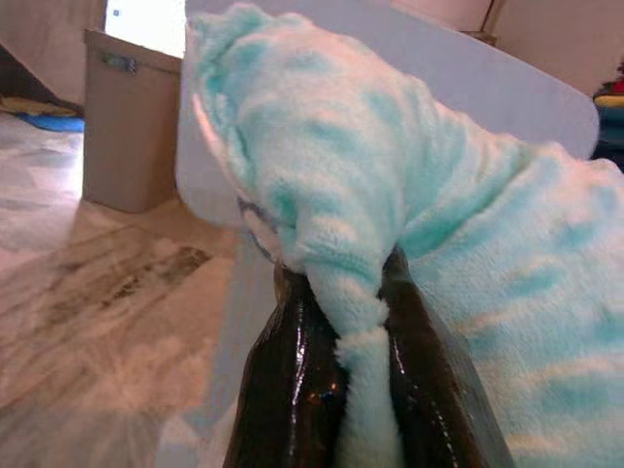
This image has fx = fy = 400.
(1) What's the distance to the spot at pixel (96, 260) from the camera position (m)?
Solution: Approximately 1.018 metres.
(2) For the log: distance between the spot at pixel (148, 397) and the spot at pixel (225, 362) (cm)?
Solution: Approximately 47.3 centimetres.
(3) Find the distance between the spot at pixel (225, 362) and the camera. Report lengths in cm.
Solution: Approximately 32.8 centimetres.
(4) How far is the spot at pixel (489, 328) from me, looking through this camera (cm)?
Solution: Approximately 9.1 centimetres.
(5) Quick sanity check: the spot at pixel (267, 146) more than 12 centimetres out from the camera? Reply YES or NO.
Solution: NO.
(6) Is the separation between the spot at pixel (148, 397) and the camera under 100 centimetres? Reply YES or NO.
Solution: YES.
